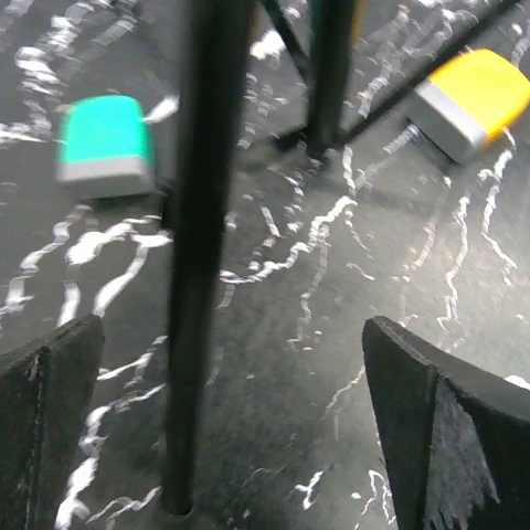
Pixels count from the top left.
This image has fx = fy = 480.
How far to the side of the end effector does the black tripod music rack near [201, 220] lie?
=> 0.3 centimeters left
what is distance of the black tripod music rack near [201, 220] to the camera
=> approx. 9.5 centimeters
